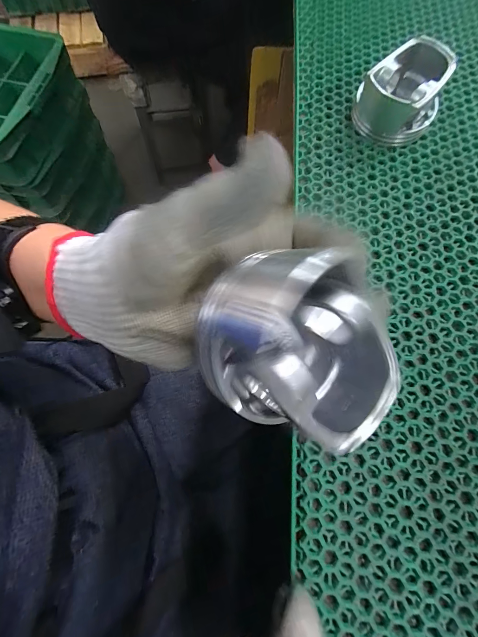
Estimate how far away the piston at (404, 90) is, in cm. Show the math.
Opposite edges: (425, 35), (379, 143)
True size ~ 10.9 cm
Size in pixels = sqrt((425 - 379)**2 + (143 - 35)**2) = 117 px
Focal length ~ 300 px
Distance from the camera = focal length * true size / size in pixels = 300 * 10.9 / 117 = 27.9 cm
